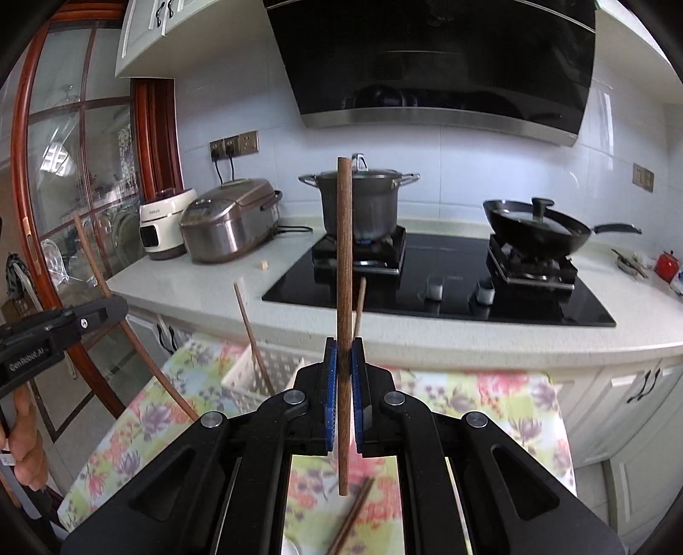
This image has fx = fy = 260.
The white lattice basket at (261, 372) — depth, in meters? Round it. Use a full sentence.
The camera sees the white lattice basket at (261, 372) at a depth of 0.34 m.
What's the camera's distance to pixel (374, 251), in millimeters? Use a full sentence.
Looking through the camera, pixel (374, 251) is about 594 mm away.
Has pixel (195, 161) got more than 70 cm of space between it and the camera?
Yep.
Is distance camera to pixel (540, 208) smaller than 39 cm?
Nope.
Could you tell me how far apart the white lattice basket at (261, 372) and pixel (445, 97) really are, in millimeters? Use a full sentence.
From the white lattice basket at (261, 372) to pixel (445, 97) it is 790 mm.
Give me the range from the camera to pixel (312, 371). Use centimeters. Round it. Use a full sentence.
From the lens, pixel (312, 371) is about 10 cm away.
